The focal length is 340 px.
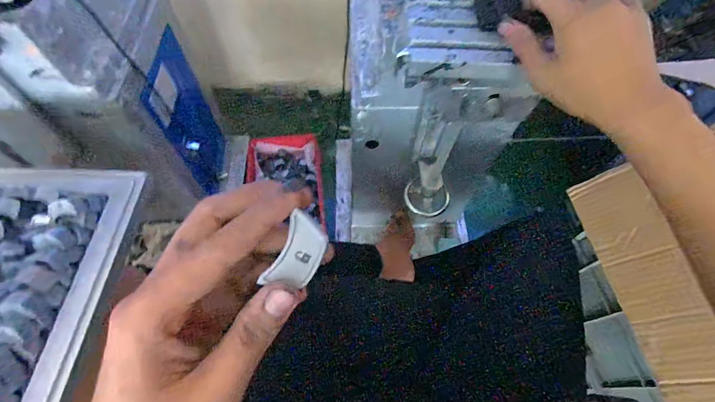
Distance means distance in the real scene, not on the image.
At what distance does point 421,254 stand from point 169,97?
0.783m

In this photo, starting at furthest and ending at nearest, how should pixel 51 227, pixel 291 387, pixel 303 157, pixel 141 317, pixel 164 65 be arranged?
pixel 303 157 > pixel 164 65 > pixel 291 387 > pixel 51 227 > pixel 141 317

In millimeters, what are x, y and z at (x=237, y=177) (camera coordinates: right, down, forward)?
(-419, -80, 1172)

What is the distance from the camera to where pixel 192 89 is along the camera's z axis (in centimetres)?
87.5

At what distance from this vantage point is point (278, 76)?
1.493m

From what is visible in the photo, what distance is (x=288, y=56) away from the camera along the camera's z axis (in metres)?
1.452

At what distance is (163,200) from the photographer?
2.423 ft

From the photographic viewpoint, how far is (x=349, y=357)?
21.86 inches

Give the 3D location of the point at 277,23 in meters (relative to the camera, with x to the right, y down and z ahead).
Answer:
(-0.325, -0.718, 1.361)

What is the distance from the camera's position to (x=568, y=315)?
49.8 cm

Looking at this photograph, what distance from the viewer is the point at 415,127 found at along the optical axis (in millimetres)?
651

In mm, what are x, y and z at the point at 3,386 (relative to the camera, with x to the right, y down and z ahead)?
(-355, 186, 337)

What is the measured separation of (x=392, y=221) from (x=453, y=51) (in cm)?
64.9

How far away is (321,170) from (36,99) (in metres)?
0.744

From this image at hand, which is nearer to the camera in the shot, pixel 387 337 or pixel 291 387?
pixel 291 387

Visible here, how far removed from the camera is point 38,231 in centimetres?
40.0

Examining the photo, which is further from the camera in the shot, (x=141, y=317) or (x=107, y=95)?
(x=107, y=95)

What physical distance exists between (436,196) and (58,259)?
605mm

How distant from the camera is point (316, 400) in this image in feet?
1.619

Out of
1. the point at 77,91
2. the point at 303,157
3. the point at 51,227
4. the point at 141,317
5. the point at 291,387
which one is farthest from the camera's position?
the point at 303,157

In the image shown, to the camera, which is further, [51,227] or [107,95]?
[107,95]

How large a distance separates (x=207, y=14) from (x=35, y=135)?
0.865 m

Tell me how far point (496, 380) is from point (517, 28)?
0.470m
